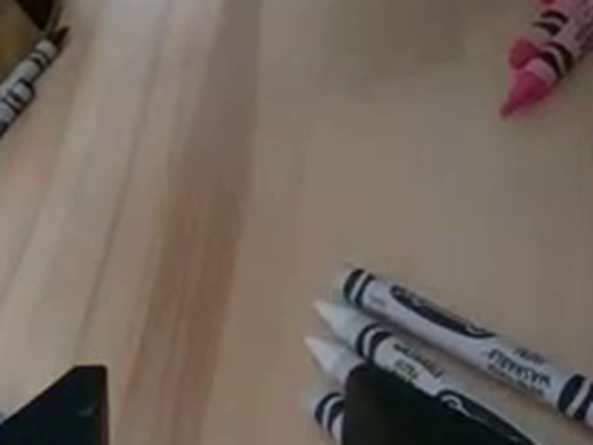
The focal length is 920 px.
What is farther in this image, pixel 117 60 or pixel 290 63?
pixel 117 60

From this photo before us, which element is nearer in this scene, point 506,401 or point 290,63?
point 506,401

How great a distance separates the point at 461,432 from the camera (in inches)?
3.51

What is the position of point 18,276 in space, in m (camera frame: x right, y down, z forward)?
(-0.096, 0.018, 0.305)

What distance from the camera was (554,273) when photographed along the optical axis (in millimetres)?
219

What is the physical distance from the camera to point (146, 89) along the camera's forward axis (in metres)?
0.340

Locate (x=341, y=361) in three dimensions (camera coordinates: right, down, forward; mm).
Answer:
(10, 33, 221)

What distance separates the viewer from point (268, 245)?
0.263m

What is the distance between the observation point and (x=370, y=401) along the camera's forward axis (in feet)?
0.325

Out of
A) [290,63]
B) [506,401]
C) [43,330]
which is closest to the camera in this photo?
[506,401]

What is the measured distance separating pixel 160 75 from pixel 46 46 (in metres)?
0.072

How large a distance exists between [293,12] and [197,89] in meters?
0.043

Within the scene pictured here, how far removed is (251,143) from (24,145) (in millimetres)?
112

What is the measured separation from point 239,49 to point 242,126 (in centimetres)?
4.0

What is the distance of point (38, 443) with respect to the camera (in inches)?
3.12

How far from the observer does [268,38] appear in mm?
325

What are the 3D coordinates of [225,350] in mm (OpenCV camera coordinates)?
(-20, 34, 245)

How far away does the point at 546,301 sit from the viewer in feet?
0.706

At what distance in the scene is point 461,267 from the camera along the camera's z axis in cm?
23.0

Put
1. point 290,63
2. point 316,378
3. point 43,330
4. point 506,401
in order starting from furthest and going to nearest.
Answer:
1. point 290,63
2. point 43,330
3. point 316,378
4. point 506,401

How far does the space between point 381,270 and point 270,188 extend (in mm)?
52

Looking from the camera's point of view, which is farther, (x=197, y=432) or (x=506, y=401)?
(x=197, y=432)

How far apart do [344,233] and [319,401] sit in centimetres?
5.3
